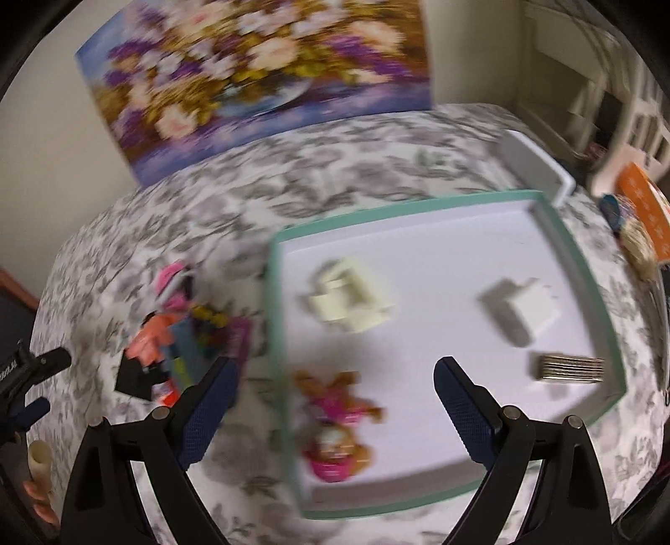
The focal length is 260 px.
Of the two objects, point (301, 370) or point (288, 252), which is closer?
point (301, 370)

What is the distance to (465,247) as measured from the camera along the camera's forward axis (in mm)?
217

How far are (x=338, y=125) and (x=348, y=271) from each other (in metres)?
0.295

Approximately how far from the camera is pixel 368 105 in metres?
0.344

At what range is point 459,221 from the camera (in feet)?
0.756

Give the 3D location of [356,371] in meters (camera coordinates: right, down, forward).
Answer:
(0.017, 0.063, 0.186)

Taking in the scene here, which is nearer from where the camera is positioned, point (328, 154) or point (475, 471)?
point (475, 471)

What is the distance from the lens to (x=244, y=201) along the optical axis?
0.298 meters

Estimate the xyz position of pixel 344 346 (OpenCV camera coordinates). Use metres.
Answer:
(0.009, 0.046, 0.197)

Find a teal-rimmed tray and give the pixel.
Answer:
[577, 268]

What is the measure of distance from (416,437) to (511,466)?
0.422 ft

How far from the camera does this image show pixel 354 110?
13.85 inches

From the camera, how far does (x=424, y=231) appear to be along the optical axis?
23.2cm

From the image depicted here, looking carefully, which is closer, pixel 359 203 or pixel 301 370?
pixel 301 370

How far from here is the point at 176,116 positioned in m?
0.311

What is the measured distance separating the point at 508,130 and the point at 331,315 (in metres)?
0.329

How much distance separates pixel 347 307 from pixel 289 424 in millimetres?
101

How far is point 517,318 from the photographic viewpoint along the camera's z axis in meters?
0.157
